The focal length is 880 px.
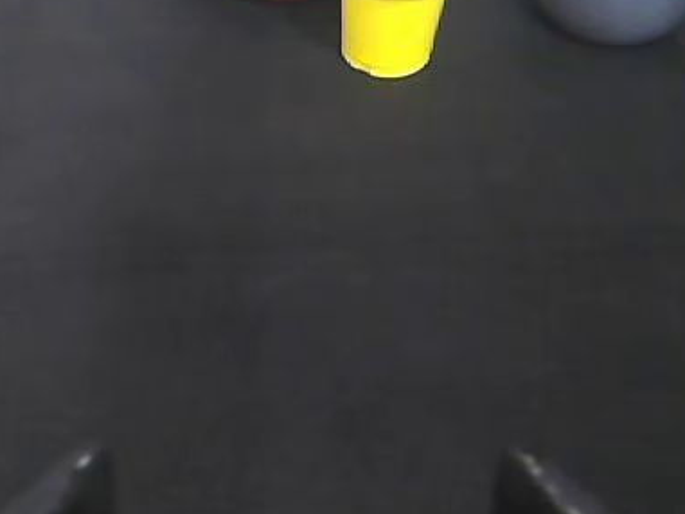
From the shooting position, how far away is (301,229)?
15.45 inches

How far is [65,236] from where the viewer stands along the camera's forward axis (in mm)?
382

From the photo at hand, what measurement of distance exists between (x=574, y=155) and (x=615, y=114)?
0.041 m

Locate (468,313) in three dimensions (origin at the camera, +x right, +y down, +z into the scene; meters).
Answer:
(0.051, 0.023, 0.365)

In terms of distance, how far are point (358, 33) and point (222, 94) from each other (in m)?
0.077

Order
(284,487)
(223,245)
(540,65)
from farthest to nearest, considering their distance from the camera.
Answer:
(540,65), (223,245), (284,487)

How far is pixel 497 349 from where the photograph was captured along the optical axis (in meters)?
0.353

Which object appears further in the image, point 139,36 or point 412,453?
point 139,36

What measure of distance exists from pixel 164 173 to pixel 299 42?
0.124 meters

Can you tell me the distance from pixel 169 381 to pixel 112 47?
8.82 inches

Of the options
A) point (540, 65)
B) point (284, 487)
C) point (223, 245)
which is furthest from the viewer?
point (540, 65)

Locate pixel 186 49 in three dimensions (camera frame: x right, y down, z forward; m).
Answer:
(-0.085, -0.113, 0.479)

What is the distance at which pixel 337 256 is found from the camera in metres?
0.382

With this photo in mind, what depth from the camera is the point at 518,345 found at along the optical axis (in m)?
0.355

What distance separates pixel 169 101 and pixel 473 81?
15.8 centimetres

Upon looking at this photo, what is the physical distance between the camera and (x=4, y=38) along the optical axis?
18.81 inches

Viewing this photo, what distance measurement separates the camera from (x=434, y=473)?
1.033 ft

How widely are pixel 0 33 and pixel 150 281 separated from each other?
0.673 feet

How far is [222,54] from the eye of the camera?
18.75 inches

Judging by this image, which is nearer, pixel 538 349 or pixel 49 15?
pixel 538 349

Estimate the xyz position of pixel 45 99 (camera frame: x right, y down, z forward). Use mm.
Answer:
(-151, -80, 444)

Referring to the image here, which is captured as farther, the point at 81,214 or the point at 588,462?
the point at 81,214

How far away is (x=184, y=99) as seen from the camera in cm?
44.9
